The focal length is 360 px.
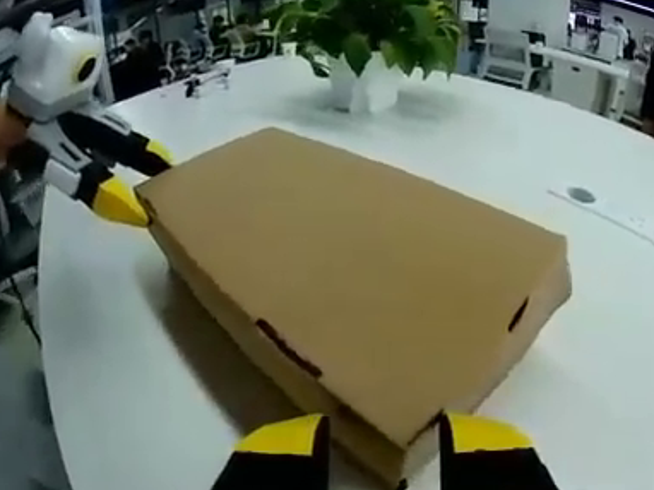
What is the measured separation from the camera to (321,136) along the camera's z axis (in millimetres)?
594

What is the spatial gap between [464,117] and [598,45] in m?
5.107

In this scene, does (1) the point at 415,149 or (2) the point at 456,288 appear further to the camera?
(1) the point at 415,149

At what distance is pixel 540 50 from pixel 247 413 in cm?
342.2

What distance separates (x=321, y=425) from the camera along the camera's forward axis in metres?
0.103

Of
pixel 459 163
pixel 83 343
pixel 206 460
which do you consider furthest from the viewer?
pixel 459 163

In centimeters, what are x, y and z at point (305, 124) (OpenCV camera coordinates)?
(-4.4, -22.6, 65.3)

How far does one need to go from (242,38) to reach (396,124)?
5517 millimetres

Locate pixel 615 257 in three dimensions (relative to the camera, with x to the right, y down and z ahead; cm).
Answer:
(29.3, 1.0, 28.4)

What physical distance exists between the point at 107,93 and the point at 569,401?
90.16 inches

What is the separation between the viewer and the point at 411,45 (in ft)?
1.854

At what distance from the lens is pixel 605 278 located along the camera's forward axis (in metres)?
0.263

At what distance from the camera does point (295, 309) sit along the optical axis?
153 millimetres

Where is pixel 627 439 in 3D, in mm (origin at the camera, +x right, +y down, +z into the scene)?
(186, 125, 144)

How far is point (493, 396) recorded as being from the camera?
19.5 centimetres

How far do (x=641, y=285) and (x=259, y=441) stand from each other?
35.6 centimetres

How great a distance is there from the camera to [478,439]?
0.083m

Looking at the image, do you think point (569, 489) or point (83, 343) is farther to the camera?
point (83, 343)

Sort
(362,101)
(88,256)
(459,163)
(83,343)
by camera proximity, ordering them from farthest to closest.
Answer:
(362,101)
(459,163)
(88,256)
(83,343)

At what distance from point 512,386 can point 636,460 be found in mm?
105

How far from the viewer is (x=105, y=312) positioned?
29.3 centimetres

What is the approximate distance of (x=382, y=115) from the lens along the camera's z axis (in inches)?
26.19
